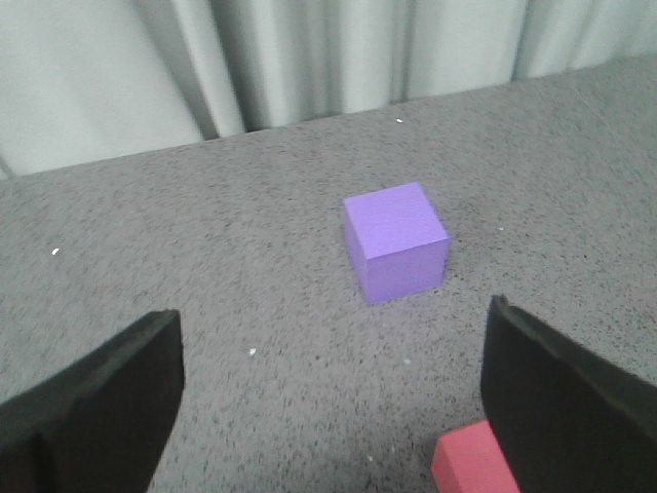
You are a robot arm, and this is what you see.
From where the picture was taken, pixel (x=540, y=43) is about 55.3 centimetres away.
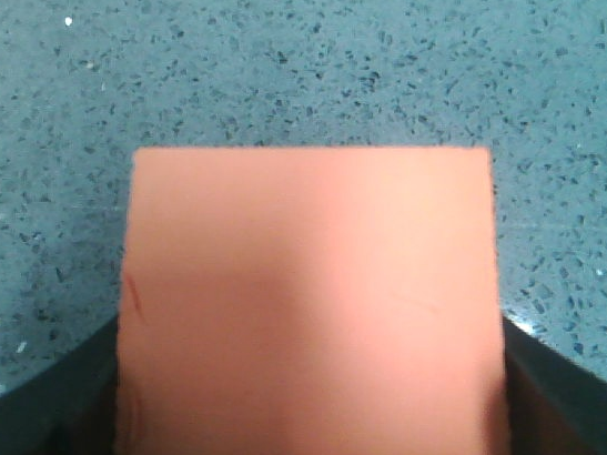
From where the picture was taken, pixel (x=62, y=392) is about 7.7 centimetres away.
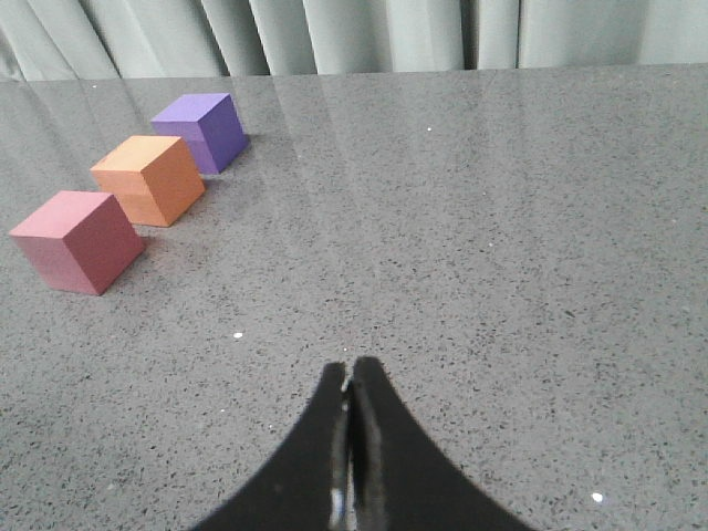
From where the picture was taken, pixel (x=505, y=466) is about 26.6 centimetres away.
